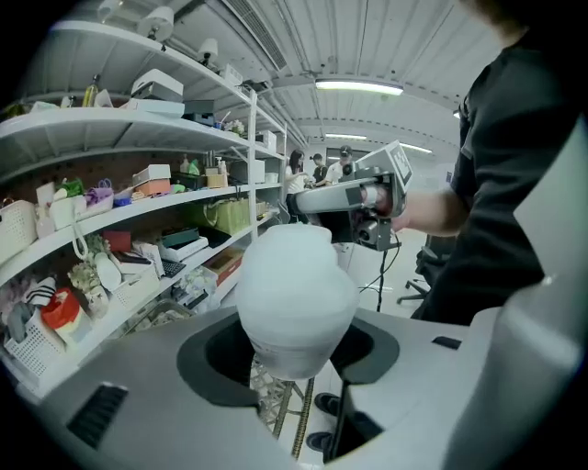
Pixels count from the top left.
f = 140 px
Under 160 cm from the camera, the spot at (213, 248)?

yes

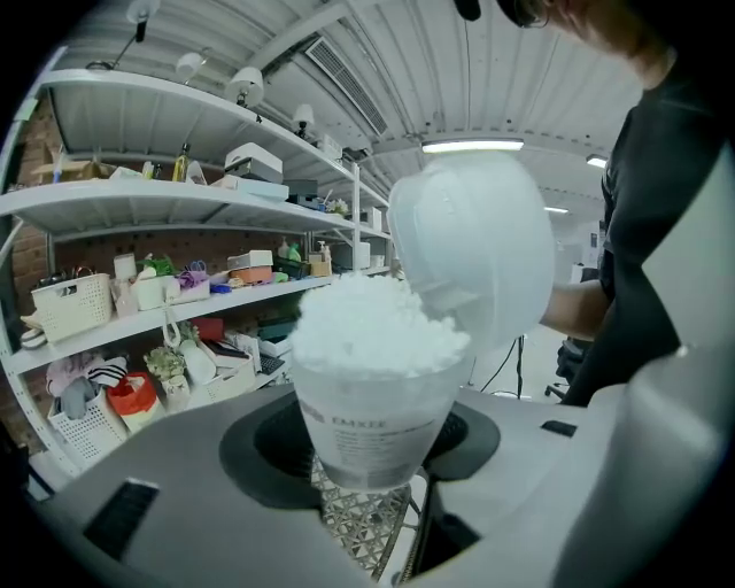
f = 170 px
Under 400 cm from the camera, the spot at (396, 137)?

yes

